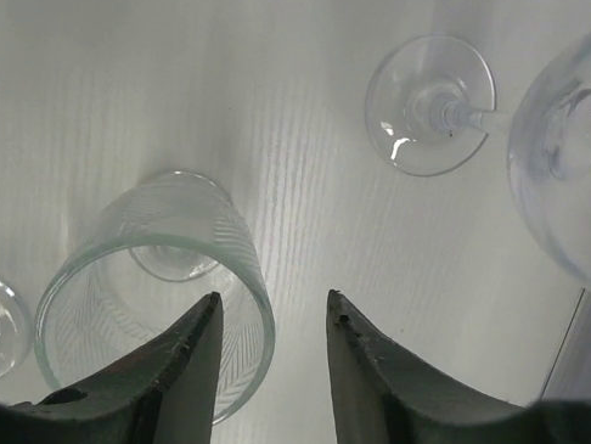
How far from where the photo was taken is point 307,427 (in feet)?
0.954

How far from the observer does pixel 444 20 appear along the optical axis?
0.234 metres

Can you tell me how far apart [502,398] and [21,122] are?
1.062ft

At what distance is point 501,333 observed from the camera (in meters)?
0.297

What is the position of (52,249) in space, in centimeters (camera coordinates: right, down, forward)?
(-12.0, 1.4, 23.2)

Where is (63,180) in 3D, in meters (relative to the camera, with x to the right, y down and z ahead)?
(-0.110, -0.020, 0.224)

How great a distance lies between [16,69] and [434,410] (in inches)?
8.69

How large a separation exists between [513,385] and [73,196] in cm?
29.0

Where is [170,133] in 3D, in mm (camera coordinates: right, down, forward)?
(-59, -42, 226)

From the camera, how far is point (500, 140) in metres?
0.258

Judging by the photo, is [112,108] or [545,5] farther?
[545,5]

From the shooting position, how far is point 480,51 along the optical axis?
0.242 m

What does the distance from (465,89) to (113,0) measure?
0.171 metres

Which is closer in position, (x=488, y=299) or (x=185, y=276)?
(x=185, y=276)

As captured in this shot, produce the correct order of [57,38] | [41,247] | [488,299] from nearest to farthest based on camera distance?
[57,38], [41,247], [488,299]

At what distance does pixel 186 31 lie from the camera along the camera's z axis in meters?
0.215

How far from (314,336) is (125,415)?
218mm

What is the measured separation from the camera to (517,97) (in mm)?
252

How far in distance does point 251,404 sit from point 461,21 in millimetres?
236

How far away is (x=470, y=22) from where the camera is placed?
0.236m

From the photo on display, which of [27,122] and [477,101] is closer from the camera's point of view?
[27,122]

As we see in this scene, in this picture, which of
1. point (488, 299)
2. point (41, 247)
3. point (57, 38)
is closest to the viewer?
point (57, 38)

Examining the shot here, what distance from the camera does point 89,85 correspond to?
214 mm
